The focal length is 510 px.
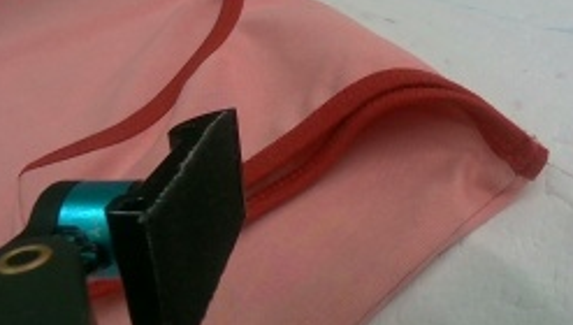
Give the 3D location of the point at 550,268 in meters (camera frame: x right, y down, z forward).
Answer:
(0.068, 0.027, 0.122)

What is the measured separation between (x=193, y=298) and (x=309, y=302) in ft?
0.195

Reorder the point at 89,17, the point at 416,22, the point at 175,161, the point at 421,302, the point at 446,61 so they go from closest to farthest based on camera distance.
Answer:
the point at 175,161, the point at 421,302, the point at 446,61, the point at 416,22, the point at 89,17

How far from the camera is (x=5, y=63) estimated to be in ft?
0.894

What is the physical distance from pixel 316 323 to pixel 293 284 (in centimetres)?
1.3

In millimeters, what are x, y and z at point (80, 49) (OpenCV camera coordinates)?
(-100, -56, 265)

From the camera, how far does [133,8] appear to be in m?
0.285

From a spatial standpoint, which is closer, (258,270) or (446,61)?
(258,270)

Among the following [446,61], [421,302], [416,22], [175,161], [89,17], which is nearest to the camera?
[175,161]

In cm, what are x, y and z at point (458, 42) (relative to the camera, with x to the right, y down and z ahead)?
(6.9, -4.8, 19.4)

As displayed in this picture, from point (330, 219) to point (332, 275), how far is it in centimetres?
1.8

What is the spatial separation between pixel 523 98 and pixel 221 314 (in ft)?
0.390

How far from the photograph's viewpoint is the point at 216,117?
92mm

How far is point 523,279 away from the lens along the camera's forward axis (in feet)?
0.401

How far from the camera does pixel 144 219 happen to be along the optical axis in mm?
69

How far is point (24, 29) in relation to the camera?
0.300 metres

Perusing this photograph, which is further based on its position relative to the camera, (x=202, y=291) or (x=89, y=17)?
(x=89, y=17)

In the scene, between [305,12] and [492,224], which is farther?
[305,12]

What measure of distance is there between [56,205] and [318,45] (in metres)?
0.116

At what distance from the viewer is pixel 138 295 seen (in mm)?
72

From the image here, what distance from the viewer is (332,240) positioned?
14.5 centimetres

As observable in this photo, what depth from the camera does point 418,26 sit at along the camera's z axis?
0.208 meters

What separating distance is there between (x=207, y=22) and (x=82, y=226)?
187mm
